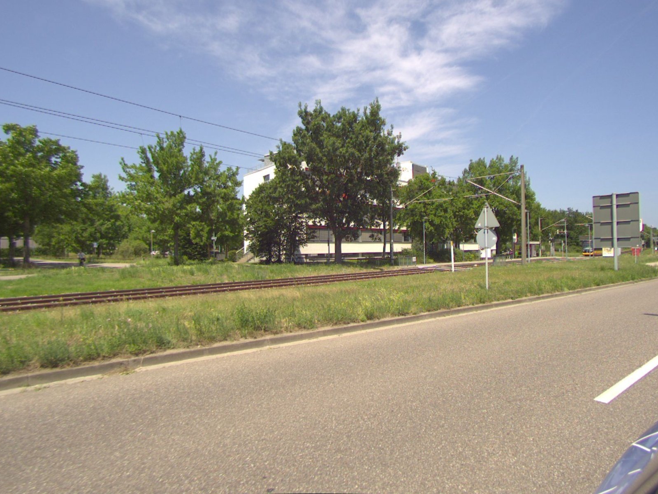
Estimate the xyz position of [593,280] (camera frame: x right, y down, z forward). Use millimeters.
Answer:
(10635, 1312, 16748)

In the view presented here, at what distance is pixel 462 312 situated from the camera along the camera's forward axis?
32.0 ft

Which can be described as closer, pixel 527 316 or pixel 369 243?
pixel 527 316

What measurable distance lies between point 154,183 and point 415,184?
27649 millimetres

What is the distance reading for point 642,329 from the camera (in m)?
7.78

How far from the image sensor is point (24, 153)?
3279cm

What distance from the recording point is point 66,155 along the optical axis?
37.0m

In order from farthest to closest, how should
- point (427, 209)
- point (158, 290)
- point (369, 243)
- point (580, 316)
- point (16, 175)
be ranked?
1. point (369, 243)
2. point (427, 209)
3. point (16, 175)
4. point (158, 290)
5. point (580, 316)

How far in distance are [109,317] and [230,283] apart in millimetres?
13641

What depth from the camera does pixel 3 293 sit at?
14.8 m

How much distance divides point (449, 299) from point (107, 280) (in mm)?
15894

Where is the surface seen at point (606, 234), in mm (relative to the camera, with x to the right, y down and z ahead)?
(17359, -783, 26031)

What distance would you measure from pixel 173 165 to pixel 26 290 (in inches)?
639

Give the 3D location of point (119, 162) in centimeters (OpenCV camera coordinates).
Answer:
(-1581, -610, 3033)

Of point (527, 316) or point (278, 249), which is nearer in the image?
point (527, 316)

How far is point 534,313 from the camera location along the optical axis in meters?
9.82

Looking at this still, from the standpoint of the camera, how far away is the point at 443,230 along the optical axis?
45071 mm

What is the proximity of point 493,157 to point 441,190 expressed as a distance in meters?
23.5

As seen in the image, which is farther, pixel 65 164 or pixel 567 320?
pixel 65 164

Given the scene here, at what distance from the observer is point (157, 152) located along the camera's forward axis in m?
32.3

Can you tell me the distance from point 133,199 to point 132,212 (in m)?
7.82

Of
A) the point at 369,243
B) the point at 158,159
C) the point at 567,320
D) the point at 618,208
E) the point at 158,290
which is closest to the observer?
the point at 567,320

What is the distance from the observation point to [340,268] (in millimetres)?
31266
